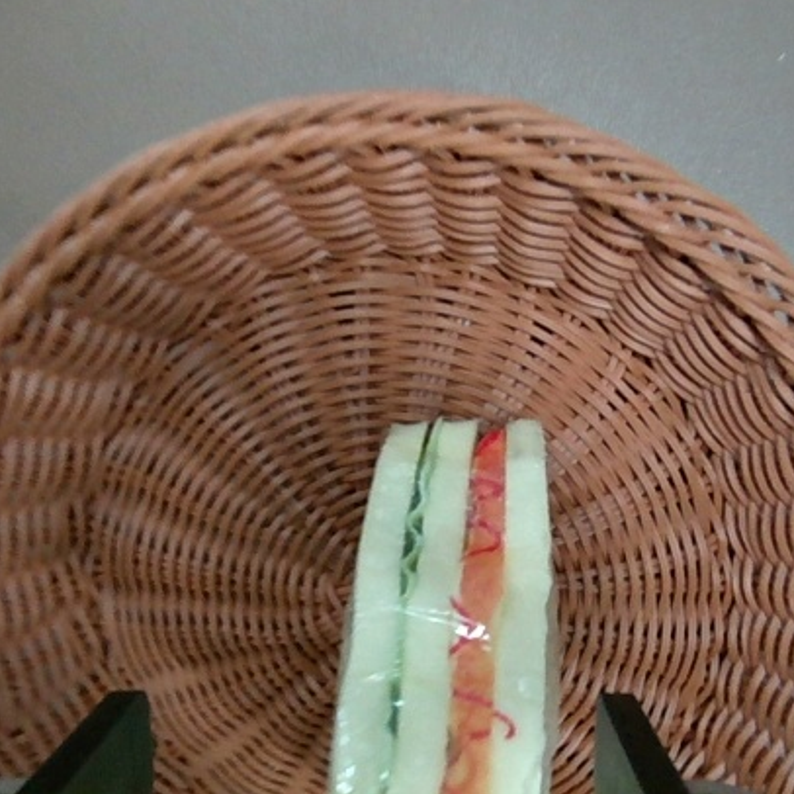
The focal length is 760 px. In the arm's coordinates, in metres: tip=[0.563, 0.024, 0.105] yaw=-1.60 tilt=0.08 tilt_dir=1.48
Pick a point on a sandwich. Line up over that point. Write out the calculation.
Sandwich: at (446, 669)
Spot straight below the gripper: (393, 658)
Gap right in the picture ≈ 0.013 m
Gap up in the picture ≈ -0.002 m
Picture right, in the arm's axes = (cos(yaw), sin(yaw)) = (cos(-1.60), sin(-1.60)) = (-0.029, -1.000)
Picture up, in the arm's axes = (-sin(yaw), cos(yaw)) = (1.000, -0.029)
Move = gap right × picture right + gap up × picture up = 0.013 × (-0.029, -1.000) + (-0.002) × (1.000, -0.029) = (-0.002, -0.013) m
New position = tip + move = (0.563, 0.024) + (-0.002, -0.013) = (0.561, 0.011) m
Distance to move = √((-0.002)² + (-0.013)²) = 0.013 m
Lined up to begin with (within 0.02 m)? 0.013 < 0.02, so yes
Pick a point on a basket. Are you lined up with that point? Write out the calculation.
Basket: at (175, 374)
Spot straight below the gripper: (393, 658)
Gap right in the picture ≈ -0.081 m
Gap up in the picture ≈ 0.067 m
Picture right, in the arm's axes = (cos(yaw), sin(yaw)) = (cos(-1.60), sin(-1.60)) = (-0.029, -1.000)
Picture up, in the arm's axes = (-sin(yaw), cos(yaw)) = (1.000, -0.029)
Move = gap right × picture right + gap up × picture up = -0.081 × (-0.029, -1.000) + 0.067 × (1.000, -0.029) = (0.069, 0.079) m
New position = tip + move = (0.563, 0.024) + (0.069, 0.079) = (0.632, 0.103) m
Distance to move = √(0.069² + 0.079²) = 0.105 m
Lined up (within 0.02 m)? 0.105 ≥ 0.02, so no
